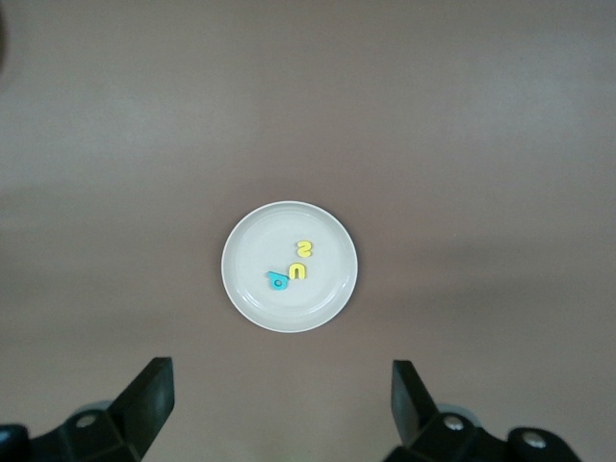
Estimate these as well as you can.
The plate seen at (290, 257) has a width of 20 cm.
